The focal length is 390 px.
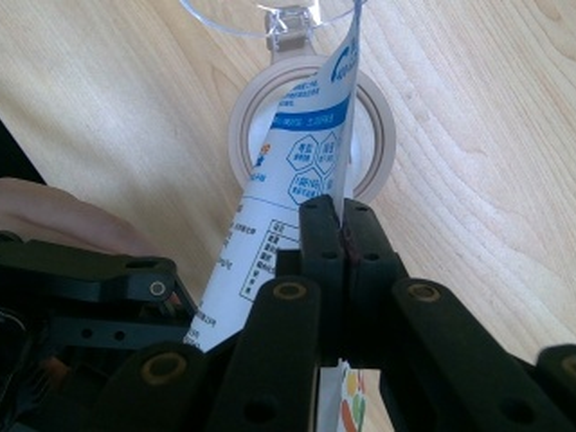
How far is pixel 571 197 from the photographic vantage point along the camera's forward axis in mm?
278

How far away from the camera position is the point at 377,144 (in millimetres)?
182

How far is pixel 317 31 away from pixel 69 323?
0.230 metres

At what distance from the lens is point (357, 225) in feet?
0.317

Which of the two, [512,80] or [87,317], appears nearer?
[87,317]

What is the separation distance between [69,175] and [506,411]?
29.0cm

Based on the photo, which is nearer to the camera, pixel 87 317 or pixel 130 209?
pixel 87 317

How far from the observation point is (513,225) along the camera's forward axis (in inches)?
10.97

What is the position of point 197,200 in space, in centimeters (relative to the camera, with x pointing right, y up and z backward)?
(-6.3, 1.1, -27.4)

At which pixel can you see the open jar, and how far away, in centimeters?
(373,134), 18.2 centimeters

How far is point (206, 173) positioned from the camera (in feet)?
0.894

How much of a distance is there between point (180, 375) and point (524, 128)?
0.977ft

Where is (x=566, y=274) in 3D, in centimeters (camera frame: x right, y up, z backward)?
(20.6, -4.3, -28.2)

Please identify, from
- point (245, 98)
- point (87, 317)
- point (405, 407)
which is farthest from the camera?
point (245, 98)

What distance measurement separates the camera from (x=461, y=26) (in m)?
0.267

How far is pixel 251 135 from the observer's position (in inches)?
7.28

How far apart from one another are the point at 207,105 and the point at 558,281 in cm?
28.5

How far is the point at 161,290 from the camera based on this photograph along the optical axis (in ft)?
0.461
